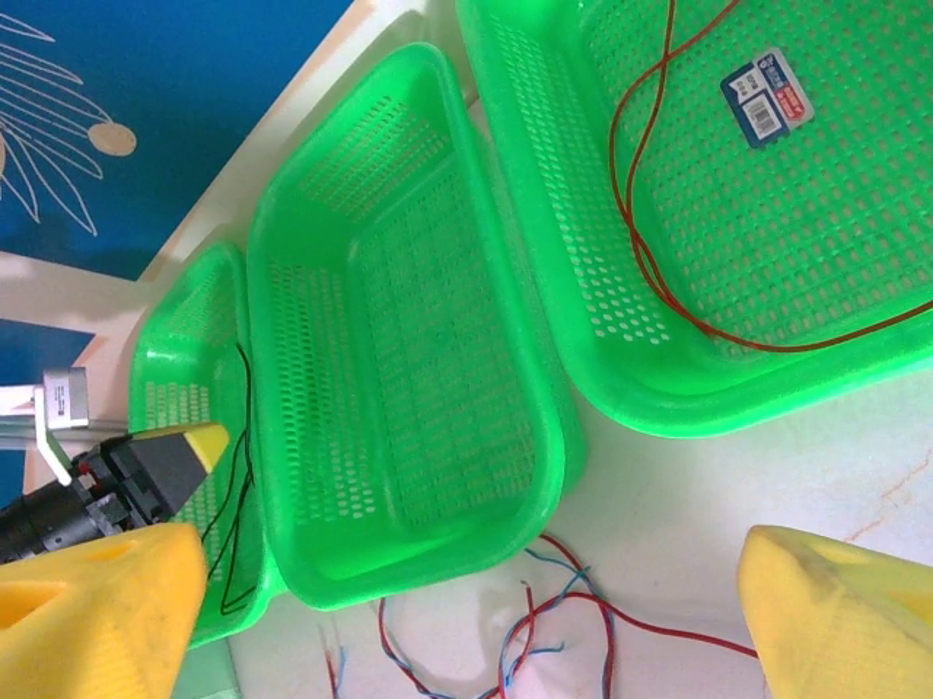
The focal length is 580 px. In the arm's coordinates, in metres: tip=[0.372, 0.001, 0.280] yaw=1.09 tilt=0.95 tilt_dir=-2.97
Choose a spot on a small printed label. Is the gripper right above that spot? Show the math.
Small printed label: pixel (768, 102)
Going straight down, the gripper lands at: (810, 509)
Error right in the image ≈ 0.009 m (measured in the arm's xy plane; from this camera angle, the point appears left of the landing spot)
Error up in the image ≈ 0.227 m
Image right, in the arm's axes = (cos(yaw), sin(yaw)) = (cos(1.09), sin(1.09)) = (0.462, 0.887)
Image up, in the arm's axes = (-sin(yaw), cos(yaw)) = (-0.887, 0.462)
Move = error right * image right + error up * image up = 0.009 * (0.462, 0.887) + 0.227 * (-0.887, 0.462) = (-0.197, 0.113) m
Goal = tip + move = (0.372, 0.001) + (-0.197, 0.113) = (0.175, 0.114) m
Length of the move = sqrt((-0.197)^2 + 0.113^2) = 0.227 m
Lined up (within 0.02 m)? 0.227 >= 0.02, so no
